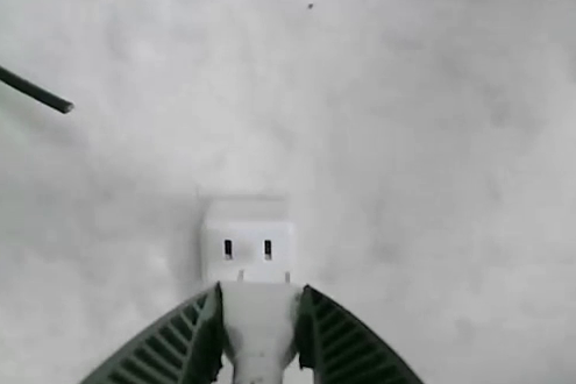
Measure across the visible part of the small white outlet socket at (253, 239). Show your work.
Actual size ≈ 3.2 cm
Edges: (197, 239), (292, 239)
Size in the image = 292 - 197 = 95 px
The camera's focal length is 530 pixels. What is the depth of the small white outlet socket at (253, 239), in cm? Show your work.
Distance = focal length * actual size / size in the image = 530 * 3.2 / 95 = 17.9 cm
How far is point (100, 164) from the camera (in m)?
0.168
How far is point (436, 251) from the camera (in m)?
0.179
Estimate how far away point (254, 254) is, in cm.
17.2
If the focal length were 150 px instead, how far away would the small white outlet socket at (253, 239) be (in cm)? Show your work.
Distance = focal length * actual size / size in the image = 150 * 3.2 / 95 = 5.1 cm
